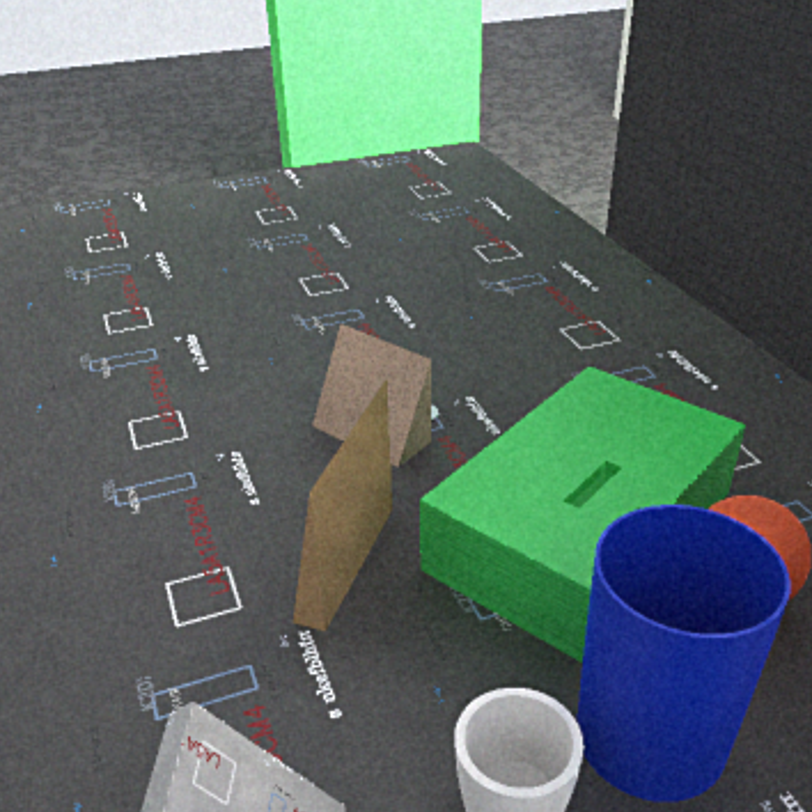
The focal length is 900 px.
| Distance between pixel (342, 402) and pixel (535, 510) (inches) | 6.9 in |
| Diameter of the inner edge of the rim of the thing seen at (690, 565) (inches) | 2.6 in |
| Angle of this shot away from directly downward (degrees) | 56 deg |
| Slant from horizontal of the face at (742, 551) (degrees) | 89 deg |
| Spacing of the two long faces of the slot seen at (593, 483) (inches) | 0.4 in |
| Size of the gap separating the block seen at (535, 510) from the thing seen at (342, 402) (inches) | 2.6 in |
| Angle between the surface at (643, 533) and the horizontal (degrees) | 89 deg |
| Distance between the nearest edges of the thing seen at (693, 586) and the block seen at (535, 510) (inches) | 0.5 in |
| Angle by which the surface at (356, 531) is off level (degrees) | 90 deg |
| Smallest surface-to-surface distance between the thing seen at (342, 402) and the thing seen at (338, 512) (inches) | 1.5 in |
